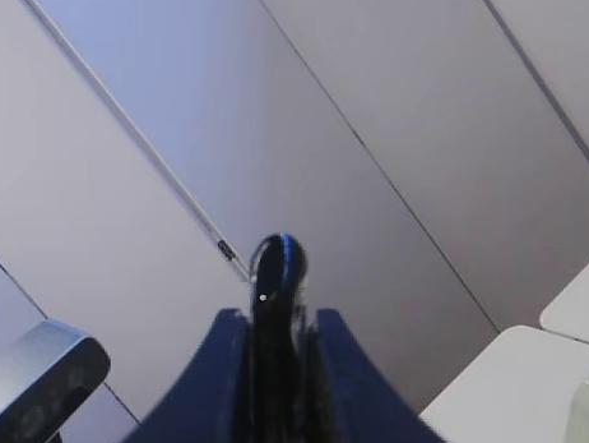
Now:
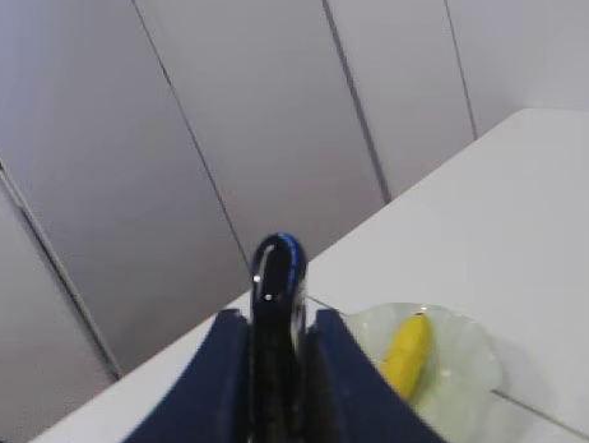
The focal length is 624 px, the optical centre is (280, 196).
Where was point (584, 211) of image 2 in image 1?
out of view
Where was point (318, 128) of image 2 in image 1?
[524, 152]
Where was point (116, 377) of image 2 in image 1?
hidden
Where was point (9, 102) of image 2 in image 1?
[229, 196]
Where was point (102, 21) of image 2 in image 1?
[293, 104]
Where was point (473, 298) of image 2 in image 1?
out of view
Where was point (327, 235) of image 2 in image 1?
[561, 263]
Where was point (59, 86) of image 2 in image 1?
[267, 172]
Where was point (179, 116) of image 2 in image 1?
[379, 174]
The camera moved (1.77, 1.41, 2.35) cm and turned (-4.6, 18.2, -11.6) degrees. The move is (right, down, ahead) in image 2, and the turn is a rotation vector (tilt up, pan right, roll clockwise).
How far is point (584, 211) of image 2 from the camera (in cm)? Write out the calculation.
Match in image 1: out of view, so can't triangulate
Estimated depth ≈ 87.7 cm
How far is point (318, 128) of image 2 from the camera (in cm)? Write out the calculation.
Match in image 1: (524, 152)
Lens distortion: small
With the camera's turn undone = (524, 152) rotated by (4.6, -18.2, 11.6) degrees = (325, 134)
Disparity in x = 325 − 318 = 7 px, too small to triangulate
Estimated depth ≈ 167.5 cm
